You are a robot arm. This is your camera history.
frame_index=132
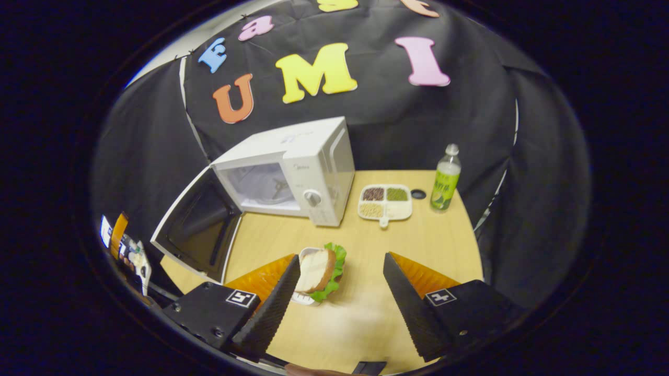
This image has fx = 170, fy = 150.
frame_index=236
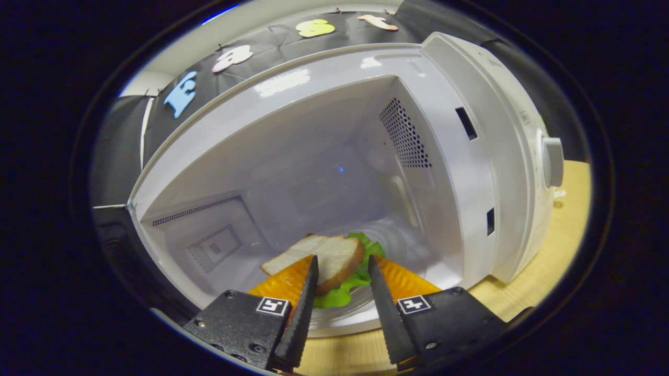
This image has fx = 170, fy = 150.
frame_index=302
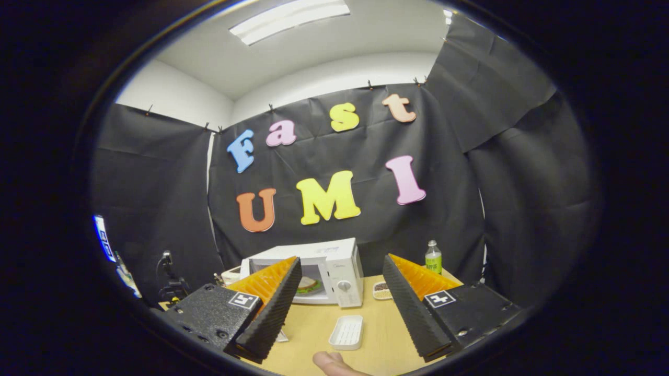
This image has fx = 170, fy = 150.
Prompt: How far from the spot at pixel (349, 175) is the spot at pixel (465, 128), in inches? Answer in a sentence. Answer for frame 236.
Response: I get 9.8 inches.

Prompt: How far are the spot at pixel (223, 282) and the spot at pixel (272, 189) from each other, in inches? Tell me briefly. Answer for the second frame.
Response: Roughly 8.6 inches.

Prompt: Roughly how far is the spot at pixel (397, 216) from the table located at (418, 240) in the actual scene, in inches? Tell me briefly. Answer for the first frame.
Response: About 3.7 inches.

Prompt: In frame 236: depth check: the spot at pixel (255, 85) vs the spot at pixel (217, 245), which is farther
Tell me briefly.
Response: Farther: the spot at pixel (217, 245)

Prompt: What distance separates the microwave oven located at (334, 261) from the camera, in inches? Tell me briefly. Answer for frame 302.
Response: 18.8 inches from the camera.

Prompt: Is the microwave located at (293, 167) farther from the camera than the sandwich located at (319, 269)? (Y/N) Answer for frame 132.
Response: Y.

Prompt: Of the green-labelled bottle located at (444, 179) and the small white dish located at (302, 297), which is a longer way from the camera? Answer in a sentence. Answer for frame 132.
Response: That would be the green-labelled bottle.

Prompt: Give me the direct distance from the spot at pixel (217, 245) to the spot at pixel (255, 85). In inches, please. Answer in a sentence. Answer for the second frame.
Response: It's about 9.9 inches.

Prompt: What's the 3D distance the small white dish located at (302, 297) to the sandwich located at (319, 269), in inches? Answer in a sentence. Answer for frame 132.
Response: My estimate is 4.4 inches.

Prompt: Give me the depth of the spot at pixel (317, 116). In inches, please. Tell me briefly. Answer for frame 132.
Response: Maybe 24.5 inches.

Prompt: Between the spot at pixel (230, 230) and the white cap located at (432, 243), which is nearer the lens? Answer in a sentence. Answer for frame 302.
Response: I'd say the white cap located at (432, 243).

